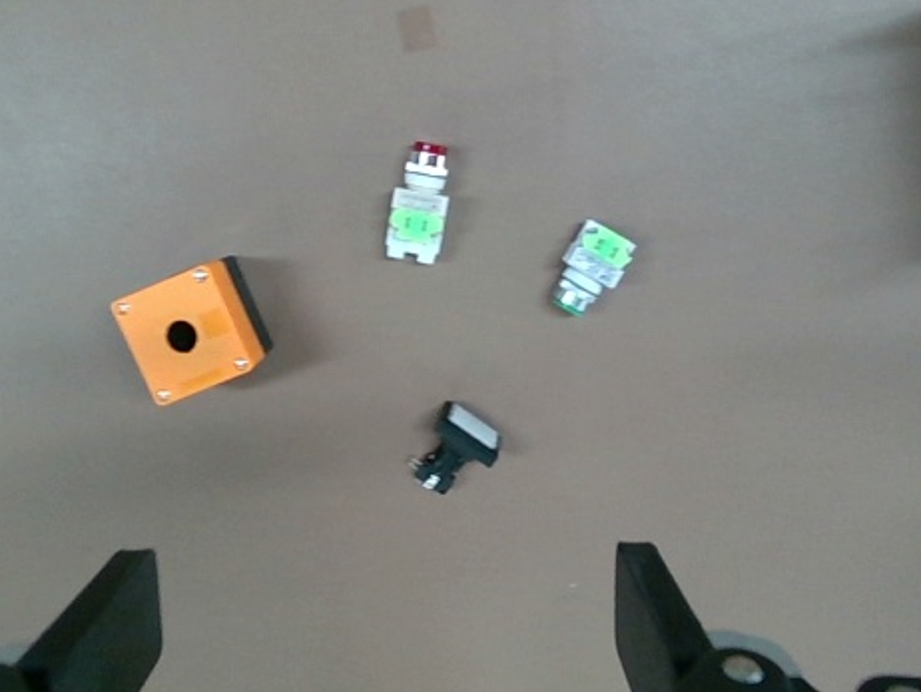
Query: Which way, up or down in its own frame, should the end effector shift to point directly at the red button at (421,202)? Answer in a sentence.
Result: In the gripper's own frame, pointing straight at the red button at (421,202) requires the gripper to move up.
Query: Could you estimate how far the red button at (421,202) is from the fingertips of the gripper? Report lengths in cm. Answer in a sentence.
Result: Distance from the claw tips to the red button at (421,202) is estimated at 38.3 centimeters.
